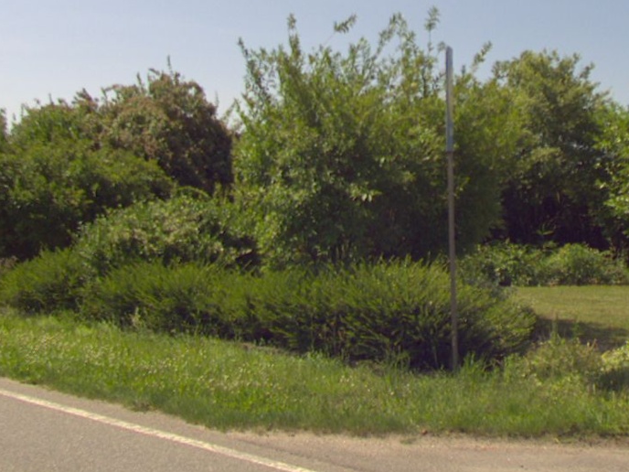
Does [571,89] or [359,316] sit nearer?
[359,316]

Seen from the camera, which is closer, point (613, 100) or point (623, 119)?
point (623, 119)

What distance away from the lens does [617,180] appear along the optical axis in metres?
21.0

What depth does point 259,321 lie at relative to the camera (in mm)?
9261

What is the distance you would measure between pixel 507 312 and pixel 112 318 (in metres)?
4.97

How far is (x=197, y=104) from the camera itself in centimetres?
1807

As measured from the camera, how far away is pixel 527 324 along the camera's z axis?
8.25 m

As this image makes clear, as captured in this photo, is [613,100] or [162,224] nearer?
[162,224]

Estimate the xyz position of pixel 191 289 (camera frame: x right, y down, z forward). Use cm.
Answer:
(-136, 56, 1011)

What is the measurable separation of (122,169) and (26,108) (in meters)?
4.41

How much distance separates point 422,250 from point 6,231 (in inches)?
288

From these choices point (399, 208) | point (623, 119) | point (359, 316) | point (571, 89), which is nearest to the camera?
point (359, 316)

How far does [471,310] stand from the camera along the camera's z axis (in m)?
7.94

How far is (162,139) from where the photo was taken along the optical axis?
1719cm

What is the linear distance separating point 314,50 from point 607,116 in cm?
1296

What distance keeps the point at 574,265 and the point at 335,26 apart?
32.3 ft

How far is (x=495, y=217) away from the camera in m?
10.9

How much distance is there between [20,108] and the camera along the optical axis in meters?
19.0

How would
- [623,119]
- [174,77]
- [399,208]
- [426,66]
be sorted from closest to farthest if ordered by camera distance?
1. [399,208]
2. [426,66]
3. [174,77]
4. [623,119]

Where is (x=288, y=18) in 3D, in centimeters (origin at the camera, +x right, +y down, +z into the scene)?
(-27, -219, 936)

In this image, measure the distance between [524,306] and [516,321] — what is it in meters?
1.19

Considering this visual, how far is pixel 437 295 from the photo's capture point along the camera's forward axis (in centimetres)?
790

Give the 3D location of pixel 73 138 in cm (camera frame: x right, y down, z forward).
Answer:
(-443, -175, 1682)
